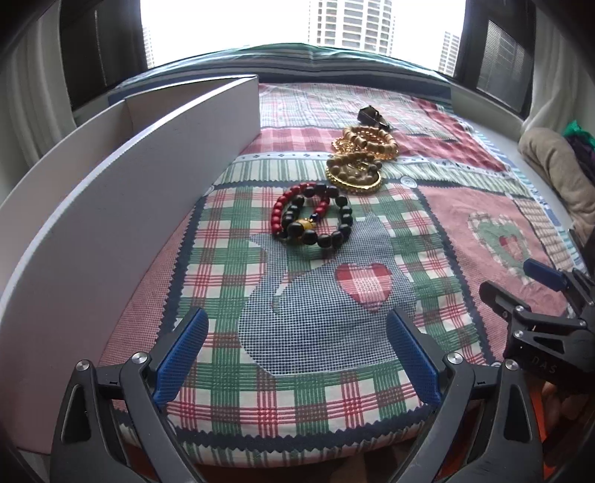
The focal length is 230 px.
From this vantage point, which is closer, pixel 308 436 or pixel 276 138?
pixel 308 436

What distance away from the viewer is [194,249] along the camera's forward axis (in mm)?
183

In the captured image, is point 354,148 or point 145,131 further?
point 354,148

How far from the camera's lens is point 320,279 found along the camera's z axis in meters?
0.168

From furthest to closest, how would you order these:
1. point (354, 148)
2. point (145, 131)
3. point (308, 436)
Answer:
point (354, 148) > point (145, 131) > point (308, 436)

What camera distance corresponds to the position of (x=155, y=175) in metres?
0.153

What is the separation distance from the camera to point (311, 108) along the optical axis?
41.4 cm

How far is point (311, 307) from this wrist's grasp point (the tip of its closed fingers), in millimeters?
24

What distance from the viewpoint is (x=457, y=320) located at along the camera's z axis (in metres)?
0.144

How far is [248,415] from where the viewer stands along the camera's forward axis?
4.07 inches

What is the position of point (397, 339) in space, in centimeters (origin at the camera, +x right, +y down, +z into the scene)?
(4.8, 4.4, 9.4)

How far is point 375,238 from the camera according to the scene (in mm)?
194

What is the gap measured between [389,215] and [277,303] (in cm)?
14.1

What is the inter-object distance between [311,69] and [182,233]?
607 mm

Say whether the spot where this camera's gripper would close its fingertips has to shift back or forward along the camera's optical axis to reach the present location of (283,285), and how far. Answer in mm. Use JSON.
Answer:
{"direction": "forward", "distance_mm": 33}

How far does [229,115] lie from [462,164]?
1.232ft

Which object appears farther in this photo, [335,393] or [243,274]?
[243,274]

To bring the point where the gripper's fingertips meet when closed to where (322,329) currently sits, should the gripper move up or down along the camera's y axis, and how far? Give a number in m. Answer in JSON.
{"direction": "down", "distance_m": 0.019}

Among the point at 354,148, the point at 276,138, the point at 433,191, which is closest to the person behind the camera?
the point at 433,191

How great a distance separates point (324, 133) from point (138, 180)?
28.4cm

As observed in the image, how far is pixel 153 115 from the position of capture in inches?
12.47

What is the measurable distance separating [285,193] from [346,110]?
1.066 ft

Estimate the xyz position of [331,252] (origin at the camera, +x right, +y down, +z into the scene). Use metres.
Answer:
(0.029, 0.005, 0.185)

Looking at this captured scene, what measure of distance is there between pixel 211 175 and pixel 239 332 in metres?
0.177

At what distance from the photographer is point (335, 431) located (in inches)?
3.88

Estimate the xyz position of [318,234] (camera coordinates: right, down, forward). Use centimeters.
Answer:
(2.0, -1.0, 19.9)

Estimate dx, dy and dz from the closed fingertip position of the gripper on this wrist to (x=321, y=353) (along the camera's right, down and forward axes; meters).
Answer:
(0.017, 0.032, 0.001)
